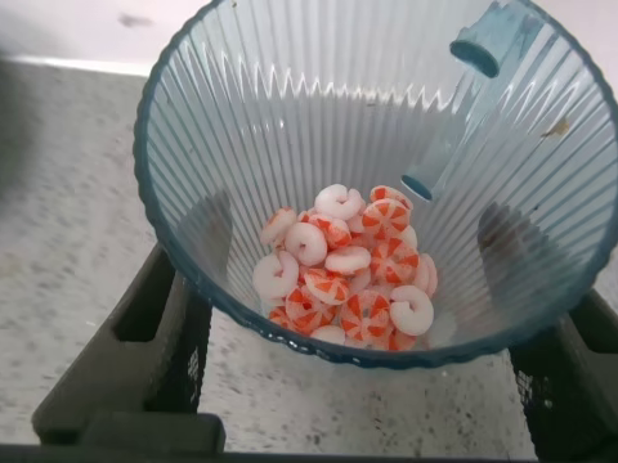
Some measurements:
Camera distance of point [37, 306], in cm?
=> about 21.5 centimetres
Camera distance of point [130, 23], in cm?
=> about 25.0 centimetres
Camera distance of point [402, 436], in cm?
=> about 19.0 centimetres
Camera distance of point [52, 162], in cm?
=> about 25.1 centimetres
